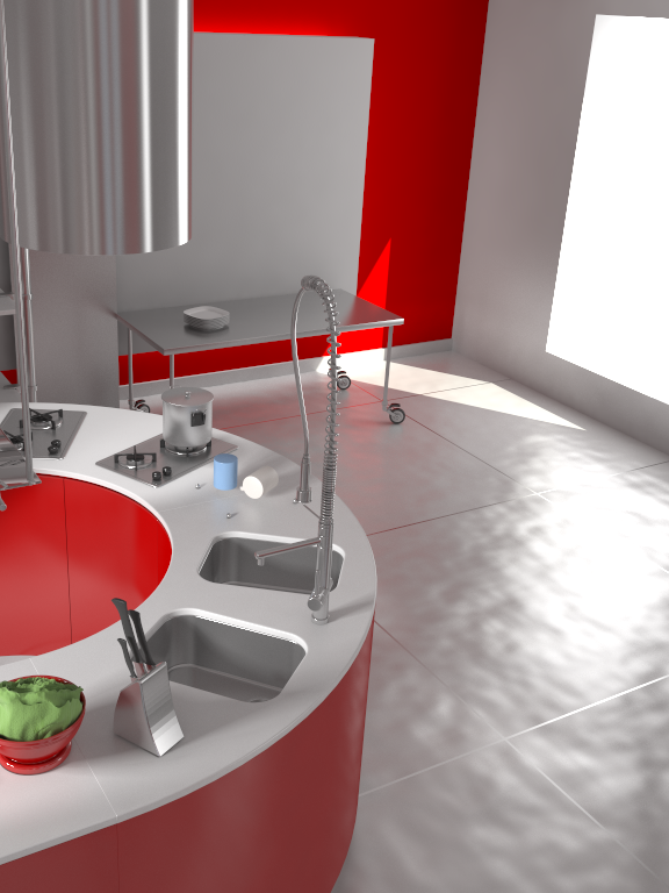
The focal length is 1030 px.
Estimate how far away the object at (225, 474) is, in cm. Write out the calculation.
Edge pixels: (225, 453), (225, 490)
Physical size ≈ 12.5 cm
Size in pixels = 490 - 453 = 37 px
Distance = focal length · physical size / size in pixels = 1030 · 12.5 / 37 = 348.0 cm
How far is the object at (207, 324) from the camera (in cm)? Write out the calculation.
Edge pixels: (184, 323), (228, 325)
Physical size ≈ 25.3 cm
Size in pixels = √((228 - 184)² + (325 - 323)²) = 44 px
Distance = focal length · physical size / size in pixels = 1030 · 25.3 / 44 = 592.2 cm
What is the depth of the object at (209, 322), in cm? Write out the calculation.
Edge pixels: (183, 321), (229, 321)
Physical size ≈ 26.2 cm
Size in pixels = 229 - 183 = 46 px
Distance = focal length · physical size / size in pixels = 1030 · 26.2 / 46 = 586.7 cm
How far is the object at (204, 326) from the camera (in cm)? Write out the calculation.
Edge pixels: (184, 324), (229, 326)
Physical size ≈ 25.3 cm
Size in pixels = √((229 - 184)² + (326 - 324)²) = 45 px
Distance = focal length · physical size / size in pixels = 1030 · 25.3 / 45 = 579.1 cm
